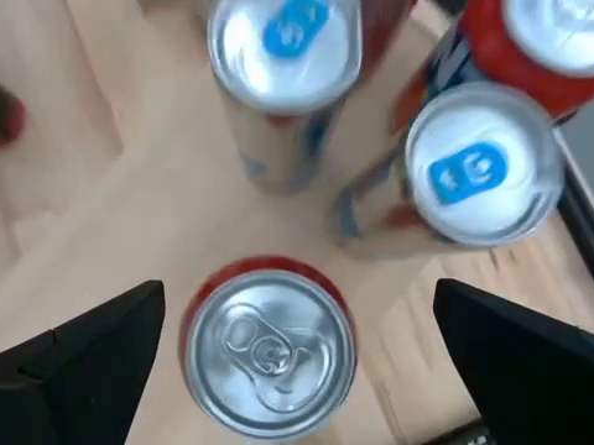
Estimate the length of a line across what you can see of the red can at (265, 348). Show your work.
True size ≈ 5.7 cm
Opposite edges: (178, 348), (355, 348)
Size in pixels = 355 - 178 = 177 px
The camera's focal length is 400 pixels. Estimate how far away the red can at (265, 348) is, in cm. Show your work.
Depth = focal length × true size / size in pixels = 400 × 5.7 / 177 = 12.9 cm
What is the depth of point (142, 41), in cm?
43.1
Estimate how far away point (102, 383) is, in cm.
7.4
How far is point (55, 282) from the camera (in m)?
0.254
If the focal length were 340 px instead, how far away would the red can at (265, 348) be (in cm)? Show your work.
Depth = focal length × true size / size in pixels = 340 × 5.7 / 177 = 10.9 cm
